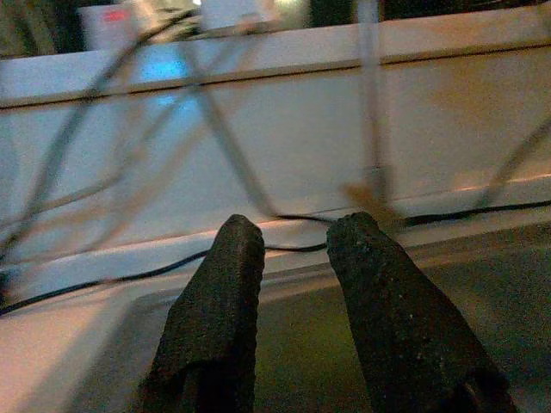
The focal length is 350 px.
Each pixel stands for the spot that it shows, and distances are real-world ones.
Query: Straight-line distance, point (145, 165) to point (411, 185)?
Result: 30 centimetres
Query: Estimate the camera's range to point (279, 51).
Result: 34 centimetres
Query: Straight-line distance, point (279, 51) to point (201, 197)?
Result: 17 centimetres
Query: Any idea how far point (488, 163) is from point (120, 303)?
Result: 44 centimetres
